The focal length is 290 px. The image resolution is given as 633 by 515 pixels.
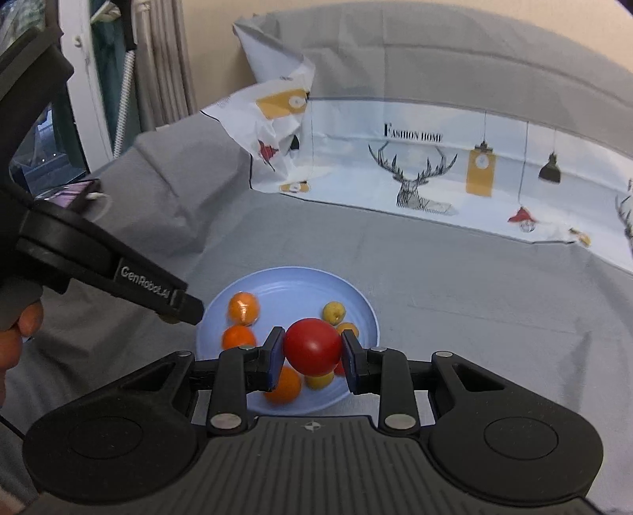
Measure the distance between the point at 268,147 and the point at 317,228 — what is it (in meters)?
0.228

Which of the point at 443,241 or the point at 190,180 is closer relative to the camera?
the point at 190,180

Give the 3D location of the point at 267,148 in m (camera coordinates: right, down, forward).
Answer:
(-0.098, -0.245, 0.578)

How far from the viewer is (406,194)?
0.568 metres

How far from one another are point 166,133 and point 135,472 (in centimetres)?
47.3

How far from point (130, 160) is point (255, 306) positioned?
27.6 centimetres

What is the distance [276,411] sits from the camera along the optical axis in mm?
249

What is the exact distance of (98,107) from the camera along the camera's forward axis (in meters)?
0.709

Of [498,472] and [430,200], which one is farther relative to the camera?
[430,200]

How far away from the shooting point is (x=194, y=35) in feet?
2.413

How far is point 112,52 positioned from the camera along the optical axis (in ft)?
1.878

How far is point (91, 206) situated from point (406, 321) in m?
0.409

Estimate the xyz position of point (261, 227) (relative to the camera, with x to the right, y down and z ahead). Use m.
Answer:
(-0.090, -0.066, 0.501)

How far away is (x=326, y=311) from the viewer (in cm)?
33.0

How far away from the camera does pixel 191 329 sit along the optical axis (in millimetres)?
334

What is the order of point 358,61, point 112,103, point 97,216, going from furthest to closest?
point 112,103
point 358,61
point 97,216

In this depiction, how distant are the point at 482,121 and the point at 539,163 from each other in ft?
0.496

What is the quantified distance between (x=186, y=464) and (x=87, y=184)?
39.4 cm

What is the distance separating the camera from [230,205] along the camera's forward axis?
511 millimetres

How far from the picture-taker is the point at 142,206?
33.3cm

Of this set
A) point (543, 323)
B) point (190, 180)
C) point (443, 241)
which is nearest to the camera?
point (543, 323)

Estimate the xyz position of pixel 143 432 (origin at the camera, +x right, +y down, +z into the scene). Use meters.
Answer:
(-0.036, 0.035, 0.047)
